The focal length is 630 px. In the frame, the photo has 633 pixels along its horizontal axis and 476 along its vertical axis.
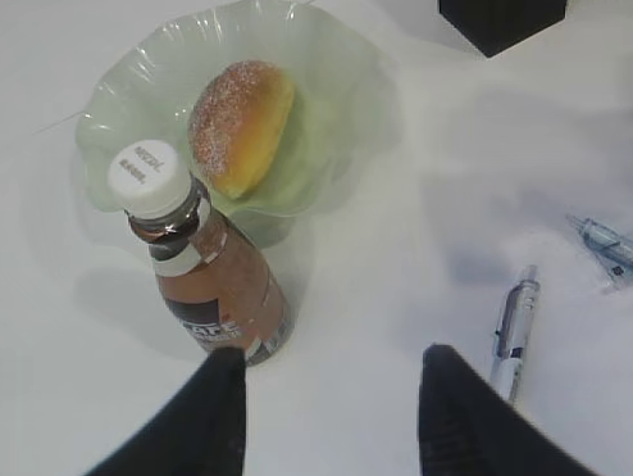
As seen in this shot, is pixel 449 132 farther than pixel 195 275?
Yes

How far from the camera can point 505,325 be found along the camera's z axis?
1.191 feet

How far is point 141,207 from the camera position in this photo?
26.4 centimetres

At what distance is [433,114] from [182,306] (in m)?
0.25

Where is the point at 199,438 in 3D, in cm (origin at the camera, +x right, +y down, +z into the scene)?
(-1.6, 2.7, 8.6)

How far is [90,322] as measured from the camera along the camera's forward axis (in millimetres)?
425

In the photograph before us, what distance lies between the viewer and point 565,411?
33.8cm

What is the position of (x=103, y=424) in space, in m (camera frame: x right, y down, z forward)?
(-0.128, 0.112, 0.385)

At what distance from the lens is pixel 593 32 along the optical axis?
1.567ft

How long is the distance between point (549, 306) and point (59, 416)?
0.993 feet

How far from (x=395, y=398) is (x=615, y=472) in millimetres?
115

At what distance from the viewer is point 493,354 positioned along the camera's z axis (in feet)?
1.18

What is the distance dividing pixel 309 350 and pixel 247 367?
0.127 ft

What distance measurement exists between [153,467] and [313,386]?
0.980 feet

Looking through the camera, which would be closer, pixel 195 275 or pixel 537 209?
pixel 195 275

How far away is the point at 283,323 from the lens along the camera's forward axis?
0.38m

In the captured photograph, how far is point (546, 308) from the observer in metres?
0.37

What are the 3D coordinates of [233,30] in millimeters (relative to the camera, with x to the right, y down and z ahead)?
(-64, -162, 490)

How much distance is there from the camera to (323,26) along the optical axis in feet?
1.52

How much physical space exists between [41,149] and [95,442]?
0.850 feet

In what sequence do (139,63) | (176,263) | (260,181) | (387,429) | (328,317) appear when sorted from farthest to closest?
1. (139,63)
2. (260,181)
3. (328,317)
4. (387,429)
5. (176,263)

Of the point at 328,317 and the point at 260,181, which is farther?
the point at 260,181

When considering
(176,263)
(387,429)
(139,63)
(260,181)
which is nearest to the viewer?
(176,263)
